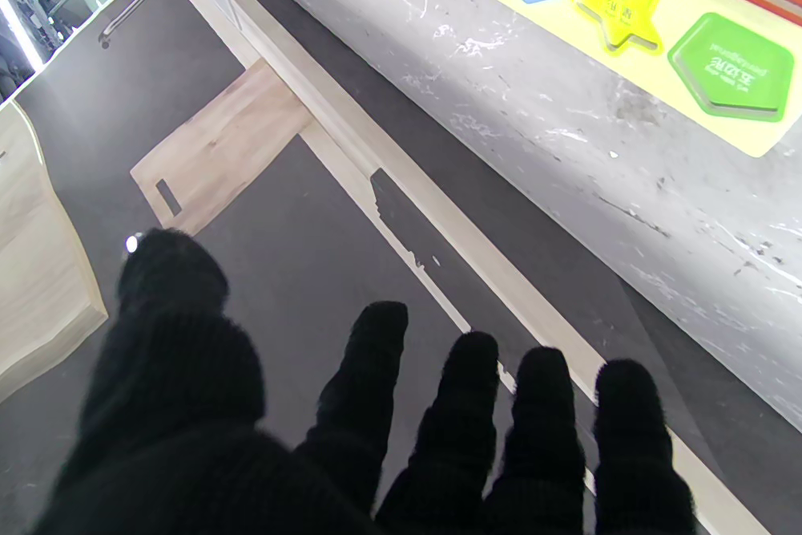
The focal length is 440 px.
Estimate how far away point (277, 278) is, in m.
0.623
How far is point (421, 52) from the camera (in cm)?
44.7
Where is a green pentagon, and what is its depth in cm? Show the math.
Pixel: (732, 68)
Opposite edges: (675, 45), (786, 100)
Span in the image = √((786 − 675)² + (100 − 45)²) = 124 px
Real span ≈ 4.6 cm
Distance from the camera = focal length × real span ÷ span in the image = 440 × 4.6 ÷ 124 = 16.3 cm
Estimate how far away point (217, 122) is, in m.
0.738
